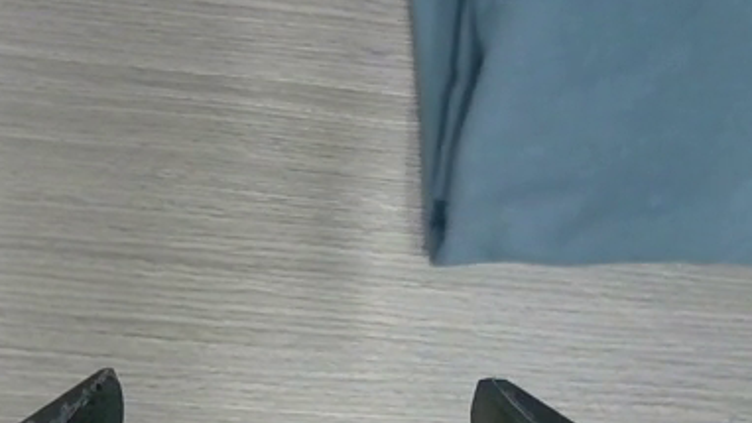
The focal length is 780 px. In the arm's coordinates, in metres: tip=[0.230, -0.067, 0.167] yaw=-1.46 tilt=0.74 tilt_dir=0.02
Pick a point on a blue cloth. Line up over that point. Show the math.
Blue cloth: pixel (680, 24)
Going straight down, the gripper lands at: (275, 292)
Offset right in the picture ≈ 0.156 m
Offset up in the picture ≈ 0.102 m
Picture right, in the arm's axes = (cos(yaw), sin(yaw)) = (cos(-1.46), sin(-1.46)) = (0.111, -0.994)
Picture up, in the arm's axes = (-sin(yaw), cos(yaw)) = (0.994, 0.111)
Move = offset right · picture right + offset up · picture up = 0.156 · (0.111, -0.994) + 0.102 · (0.994, 0.111) = (0.119, -0.144) m
Goal = tip + move = (0.230, -0.067) + (0.119, -0.144) = (0.349, -0.211) m
Distance to move = √(0.119² + (-0.144)²) = 0.187 m
Lined up before the move (within 0.02 m)? 0.187 ≥ 0.02, so no
